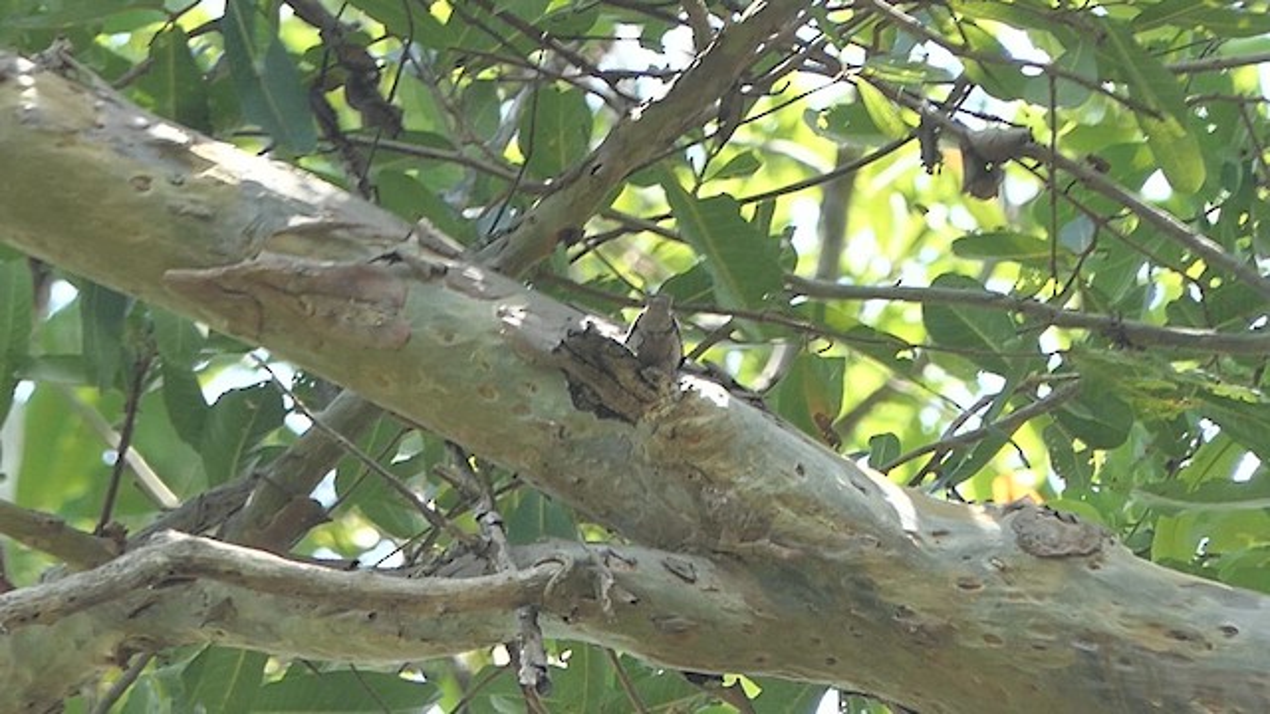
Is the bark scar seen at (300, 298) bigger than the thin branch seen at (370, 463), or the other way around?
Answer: the thin branch
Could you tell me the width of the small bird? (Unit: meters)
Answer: 0.05 meters
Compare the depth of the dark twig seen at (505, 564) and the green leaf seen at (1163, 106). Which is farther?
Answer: the green leaf
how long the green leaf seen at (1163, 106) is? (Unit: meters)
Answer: 0.20 meters
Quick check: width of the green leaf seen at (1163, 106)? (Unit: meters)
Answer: 0.05 meters
